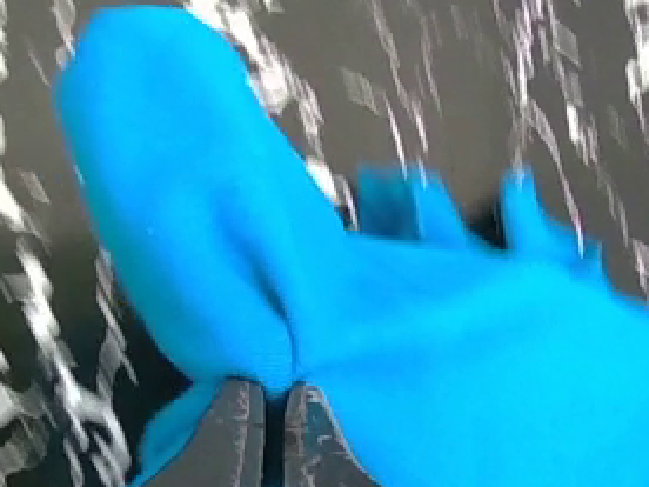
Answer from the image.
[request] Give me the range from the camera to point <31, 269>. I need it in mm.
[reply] about 324 millimetres
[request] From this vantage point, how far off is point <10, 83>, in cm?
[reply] about 34.6 centimetres
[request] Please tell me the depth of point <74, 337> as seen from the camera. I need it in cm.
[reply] about 32.0 centimetres
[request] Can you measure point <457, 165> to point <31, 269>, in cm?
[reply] about 18.4 centimetres
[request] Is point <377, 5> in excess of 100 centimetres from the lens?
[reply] no
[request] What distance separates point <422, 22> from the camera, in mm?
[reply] about 422 millimetres
